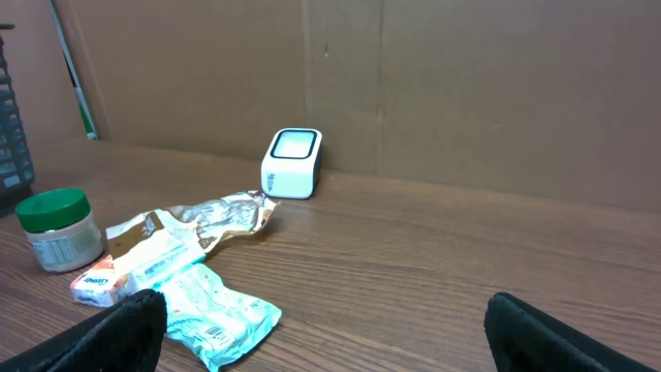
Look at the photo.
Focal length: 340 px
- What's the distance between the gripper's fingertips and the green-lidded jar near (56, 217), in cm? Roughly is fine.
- 41 centimetres in a straight line.
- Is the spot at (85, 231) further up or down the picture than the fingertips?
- The spot at (85, 231) is further up in the picture.
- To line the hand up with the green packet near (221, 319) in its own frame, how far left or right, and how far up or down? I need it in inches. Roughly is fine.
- The gripper should go 4 inches to the left and 6 inches down.
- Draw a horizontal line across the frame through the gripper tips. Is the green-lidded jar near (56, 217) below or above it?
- In the frame, the green-lidded jar near (56, 217) is above the gripper tips.
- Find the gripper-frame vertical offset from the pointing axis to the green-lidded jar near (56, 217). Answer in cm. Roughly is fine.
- Go 12 centimetres down.
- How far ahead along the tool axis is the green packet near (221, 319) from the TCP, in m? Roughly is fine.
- Still 0.15 metres.
